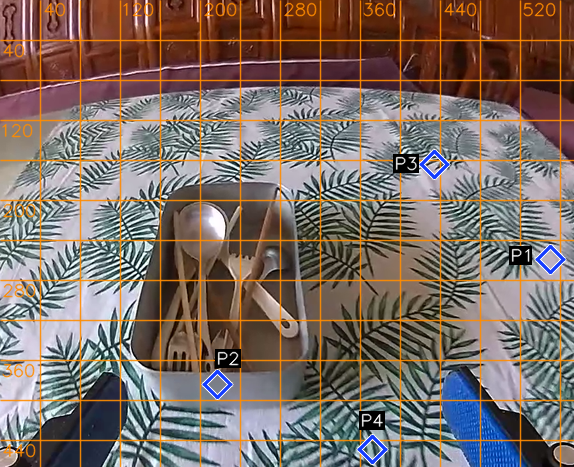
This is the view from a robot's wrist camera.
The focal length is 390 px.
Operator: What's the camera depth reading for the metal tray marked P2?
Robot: Around 9 in
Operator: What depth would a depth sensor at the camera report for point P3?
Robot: Around 21 in
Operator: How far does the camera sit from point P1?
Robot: Around 15 in
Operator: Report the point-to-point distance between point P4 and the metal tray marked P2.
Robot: Around 5 in
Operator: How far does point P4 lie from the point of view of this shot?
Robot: Around 9 in
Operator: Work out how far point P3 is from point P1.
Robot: Around 9 in
